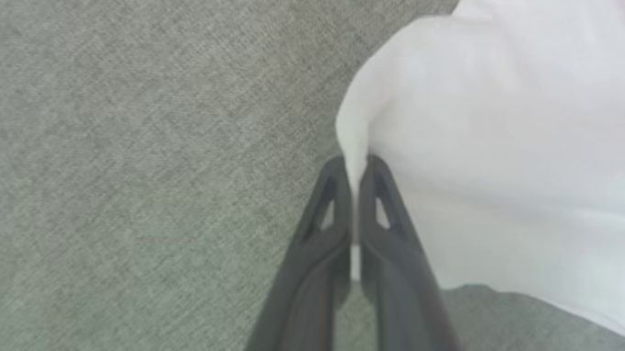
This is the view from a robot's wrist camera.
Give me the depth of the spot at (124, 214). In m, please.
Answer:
Approximately 0.146 m
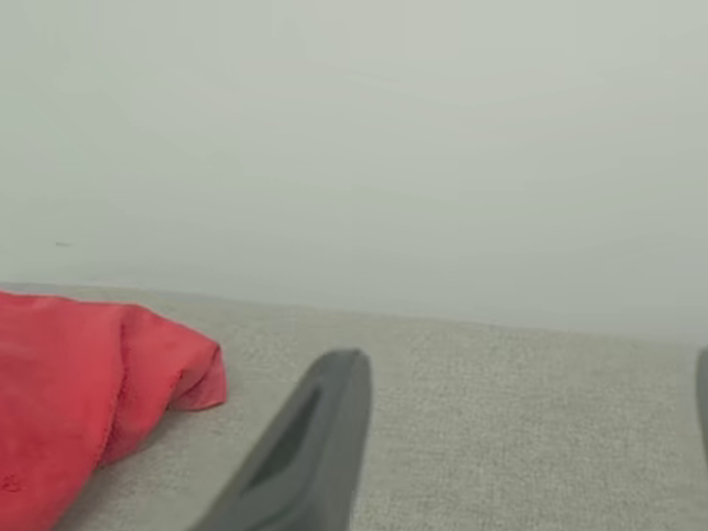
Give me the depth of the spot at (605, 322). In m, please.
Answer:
Approximately 0.668 m
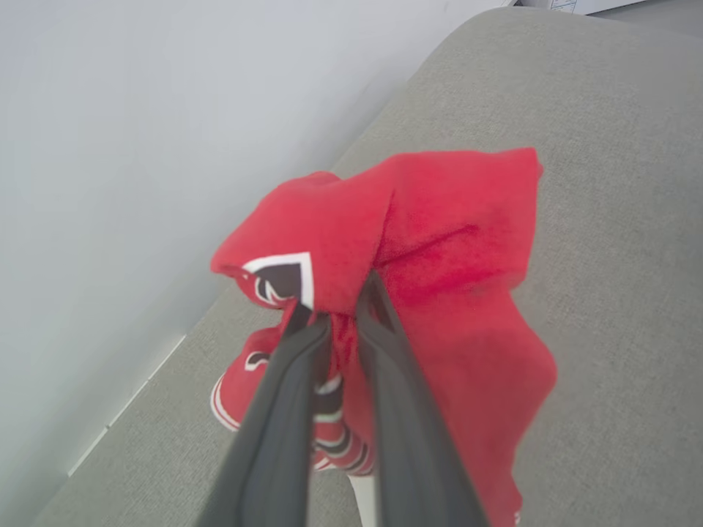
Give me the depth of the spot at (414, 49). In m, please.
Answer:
Approximately 0.702 m
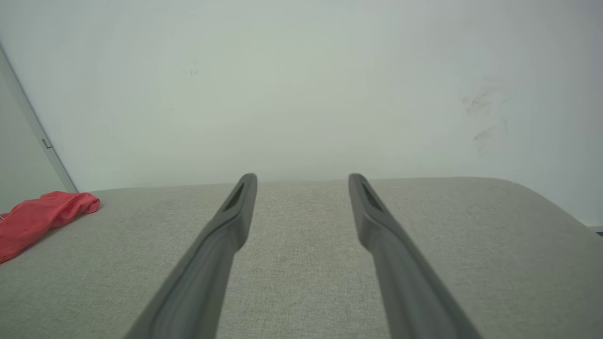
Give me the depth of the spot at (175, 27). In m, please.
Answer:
Approximately 0.588 m
